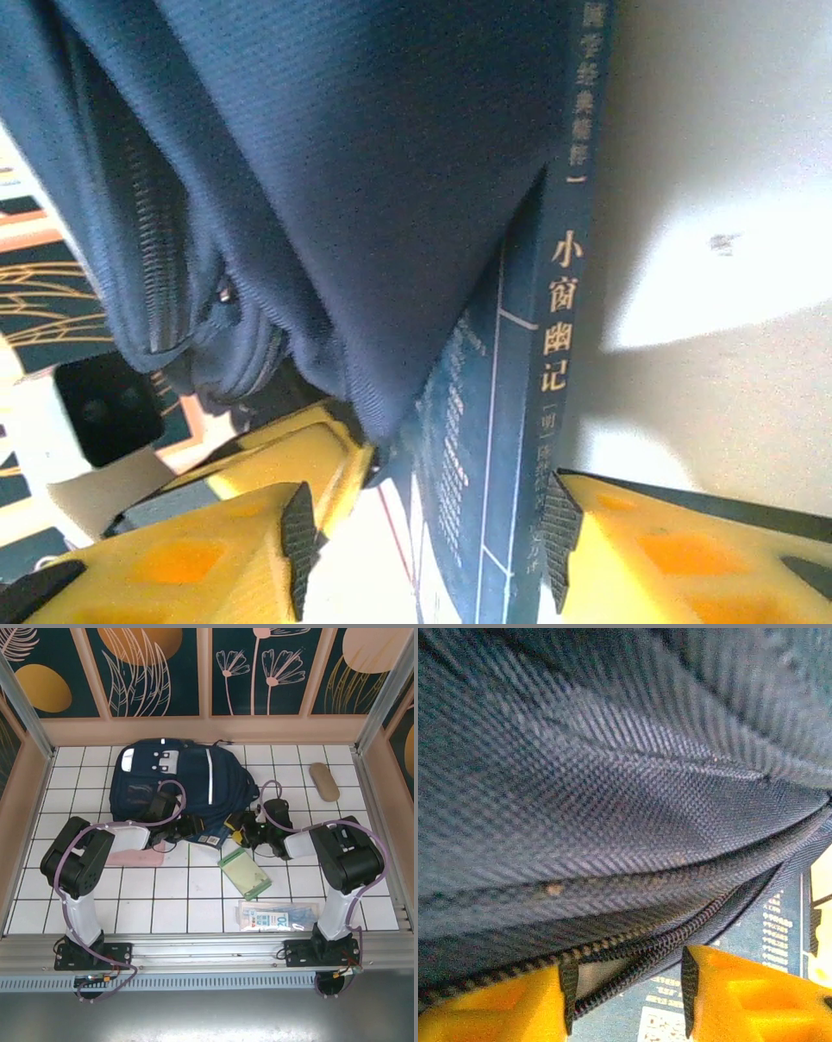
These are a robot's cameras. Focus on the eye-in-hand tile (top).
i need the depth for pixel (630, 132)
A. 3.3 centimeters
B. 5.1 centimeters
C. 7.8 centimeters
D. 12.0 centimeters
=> C. 7.8 centimeters
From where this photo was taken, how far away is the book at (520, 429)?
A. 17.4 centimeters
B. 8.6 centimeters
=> B. 8.6 centimeters
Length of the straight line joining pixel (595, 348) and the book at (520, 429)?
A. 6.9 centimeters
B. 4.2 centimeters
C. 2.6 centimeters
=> C. 2.6 centimeters
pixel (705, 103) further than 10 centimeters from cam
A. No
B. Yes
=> A. No
